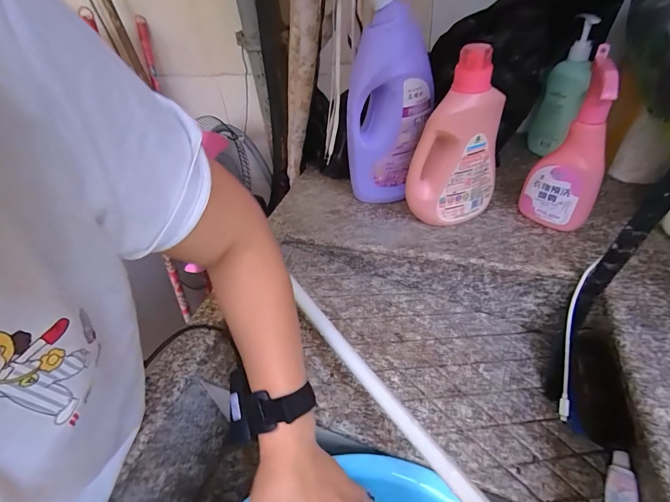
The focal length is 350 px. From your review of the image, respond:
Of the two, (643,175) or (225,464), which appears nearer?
(225,464)

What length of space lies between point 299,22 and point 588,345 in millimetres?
640

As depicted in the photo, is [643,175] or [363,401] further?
[643,175]

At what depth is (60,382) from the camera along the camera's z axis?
7.25 inches

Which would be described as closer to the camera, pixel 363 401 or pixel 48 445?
pixel 48 445

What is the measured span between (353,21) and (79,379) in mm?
590

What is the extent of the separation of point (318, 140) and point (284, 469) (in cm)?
56.1

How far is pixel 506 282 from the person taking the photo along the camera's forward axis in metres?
0.500

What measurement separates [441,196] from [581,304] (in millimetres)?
230

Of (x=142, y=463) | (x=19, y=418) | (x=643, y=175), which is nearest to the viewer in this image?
(x=19, y=418)

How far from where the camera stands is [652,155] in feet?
1.687

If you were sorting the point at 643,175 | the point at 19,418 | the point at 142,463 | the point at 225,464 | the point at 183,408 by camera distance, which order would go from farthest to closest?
the point at 643,175, the point at 225,464, the point at 183,408, the point at 142,463, the point at 19,418

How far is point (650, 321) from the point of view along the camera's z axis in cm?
38.9

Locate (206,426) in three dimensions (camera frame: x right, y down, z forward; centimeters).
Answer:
(-17.5, 24.0, 47.7)

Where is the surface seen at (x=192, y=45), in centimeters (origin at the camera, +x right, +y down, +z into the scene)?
(-34.9, -50.3, 89.3)

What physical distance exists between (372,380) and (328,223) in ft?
0.959

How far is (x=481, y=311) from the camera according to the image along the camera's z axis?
546 millimetres

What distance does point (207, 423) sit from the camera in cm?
47.8

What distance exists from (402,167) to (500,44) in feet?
0.783

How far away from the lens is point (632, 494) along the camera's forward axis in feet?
1.235

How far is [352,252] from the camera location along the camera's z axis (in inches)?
21.81

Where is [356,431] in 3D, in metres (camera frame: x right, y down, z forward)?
(0.025, 0.206, 0.396)

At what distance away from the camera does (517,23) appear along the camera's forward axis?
540 mm
